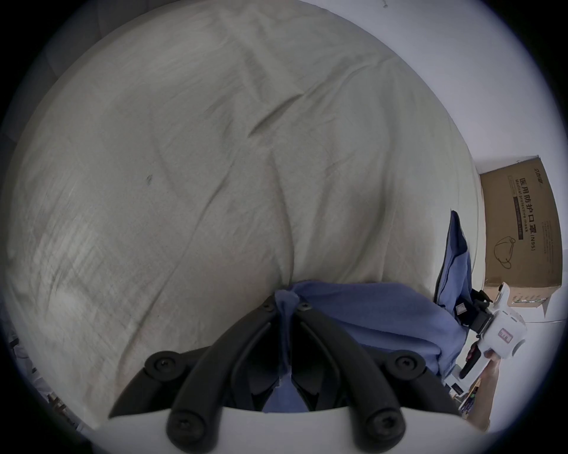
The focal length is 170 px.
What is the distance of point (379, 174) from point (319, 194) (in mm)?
63

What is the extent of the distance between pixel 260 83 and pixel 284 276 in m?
0.136

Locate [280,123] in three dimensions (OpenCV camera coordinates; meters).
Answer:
(-0.002, -0.068, 0.095)

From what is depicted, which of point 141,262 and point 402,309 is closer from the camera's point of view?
point 141,262

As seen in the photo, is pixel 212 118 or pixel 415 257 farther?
pixel 415 257

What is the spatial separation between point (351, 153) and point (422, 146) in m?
0.149

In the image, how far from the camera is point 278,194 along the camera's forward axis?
9.1 cm

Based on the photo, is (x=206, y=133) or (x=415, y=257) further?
(x=415, y=257)

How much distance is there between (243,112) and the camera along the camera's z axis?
0.089 m

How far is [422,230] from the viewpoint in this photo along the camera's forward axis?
5.15 inches

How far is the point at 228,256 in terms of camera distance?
0.263 ft

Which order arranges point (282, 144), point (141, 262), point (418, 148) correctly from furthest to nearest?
1. point (418, 148)
2. point (282, 144)
3. point (141, 262)

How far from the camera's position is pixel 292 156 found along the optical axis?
0.095m

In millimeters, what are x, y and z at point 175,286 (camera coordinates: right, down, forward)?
(-55, 30, 71)

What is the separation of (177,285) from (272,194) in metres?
0.070

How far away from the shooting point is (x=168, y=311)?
6.8 centimetres

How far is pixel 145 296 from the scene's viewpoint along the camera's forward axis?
0.064 m

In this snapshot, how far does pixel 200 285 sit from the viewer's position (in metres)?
0.075

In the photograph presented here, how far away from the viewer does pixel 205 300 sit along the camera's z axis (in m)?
0.074

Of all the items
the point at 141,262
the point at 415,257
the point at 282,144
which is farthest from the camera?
the point at 415,257

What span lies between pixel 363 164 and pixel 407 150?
0.086m

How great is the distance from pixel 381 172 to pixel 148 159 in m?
0.164

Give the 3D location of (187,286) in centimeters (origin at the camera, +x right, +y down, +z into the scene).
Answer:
(-4.9, 3.0, 7.3)
